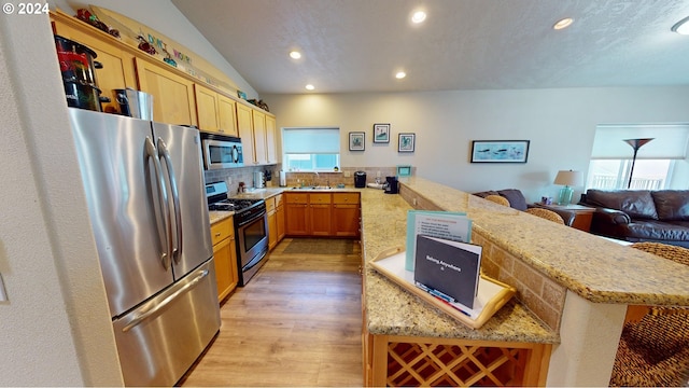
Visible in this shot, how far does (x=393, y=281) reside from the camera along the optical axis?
0.91 metres

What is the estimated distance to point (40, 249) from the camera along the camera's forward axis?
2.17 ft

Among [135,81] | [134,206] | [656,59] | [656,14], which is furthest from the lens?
[656,59]

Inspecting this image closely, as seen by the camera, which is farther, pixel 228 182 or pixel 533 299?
pixel 228 182

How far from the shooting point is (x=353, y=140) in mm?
4020

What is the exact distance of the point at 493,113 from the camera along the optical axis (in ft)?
12.4

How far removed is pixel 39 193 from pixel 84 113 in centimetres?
50

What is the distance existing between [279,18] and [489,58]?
2.68m

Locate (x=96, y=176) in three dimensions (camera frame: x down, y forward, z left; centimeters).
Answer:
(-8, 96, 111)

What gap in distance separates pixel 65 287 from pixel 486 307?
136cm

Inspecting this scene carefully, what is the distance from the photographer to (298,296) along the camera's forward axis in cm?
219

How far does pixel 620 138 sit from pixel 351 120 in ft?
15.4

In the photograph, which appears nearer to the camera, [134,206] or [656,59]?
[134,206]

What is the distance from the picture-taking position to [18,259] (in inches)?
26.0

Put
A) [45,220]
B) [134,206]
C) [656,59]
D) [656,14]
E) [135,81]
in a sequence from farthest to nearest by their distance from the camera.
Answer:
1. [656,59]
2. [656,14]
3. [135,81]
4. [134,206]
5. [45,220]

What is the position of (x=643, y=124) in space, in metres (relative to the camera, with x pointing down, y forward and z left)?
(-1.17, 3.63, -5.05)

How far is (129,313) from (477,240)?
70.2 inches

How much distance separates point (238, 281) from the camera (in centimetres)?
235

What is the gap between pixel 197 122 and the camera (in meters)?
2.11

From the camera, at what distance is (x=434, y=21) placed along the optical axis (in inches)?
88.7

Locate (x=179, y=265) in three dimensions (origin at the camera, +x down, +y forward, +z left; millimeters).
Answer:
(455, 1365, 1050)

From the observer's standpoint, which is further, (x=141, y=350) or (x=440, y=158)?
(x=440, y=158)

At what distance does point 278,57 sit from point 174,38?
111cm
